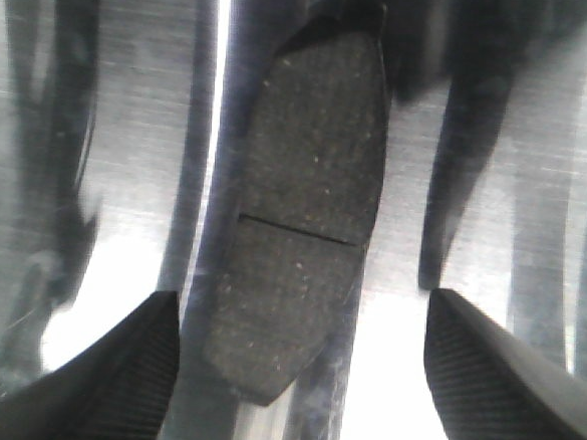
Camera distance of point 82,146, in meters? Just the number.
0.156
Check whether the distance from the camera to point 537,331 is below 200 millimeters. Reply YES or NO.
YES
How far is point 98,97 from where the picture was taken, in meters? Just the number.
0.150
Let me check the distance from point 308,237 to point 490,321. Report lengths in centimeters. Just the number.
5.7
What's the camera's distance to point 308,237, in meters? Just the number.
0.142
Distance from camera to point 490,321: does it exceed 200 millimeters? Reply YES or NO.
NO
